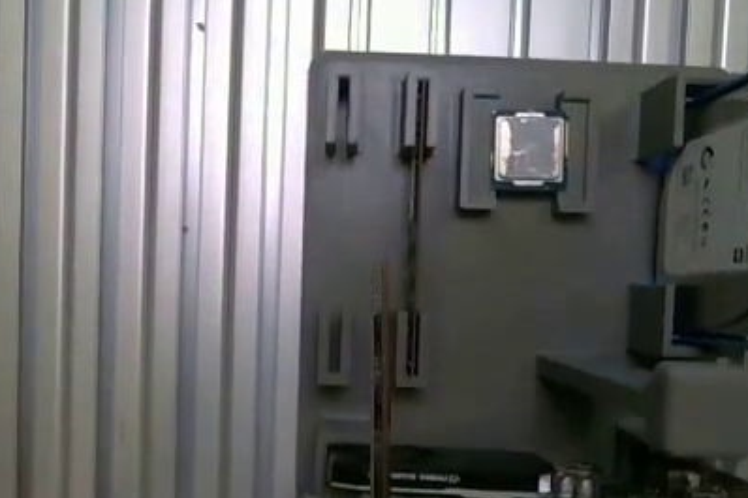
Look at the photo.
How much is the width of the processor chip located at (532, 138)?
0.033 m
